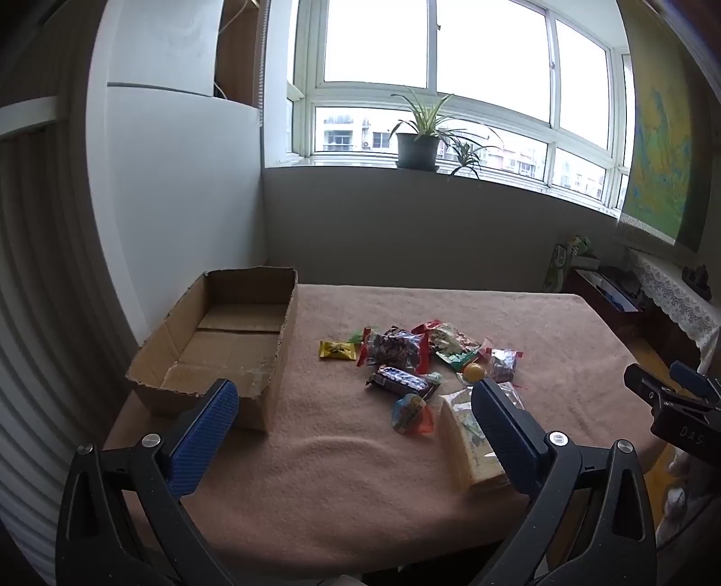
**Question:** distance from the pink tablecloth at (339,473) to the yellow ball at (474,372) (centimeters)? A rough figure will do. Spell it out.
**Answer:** twenty centimetres

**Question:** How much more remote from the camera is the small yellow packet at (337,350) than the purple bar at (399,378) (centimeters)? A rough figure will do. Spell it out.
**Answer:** six centimetres

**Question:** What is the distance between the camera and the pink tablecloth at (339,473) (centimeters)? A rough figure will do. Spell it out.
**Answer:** twenty-one centimetres

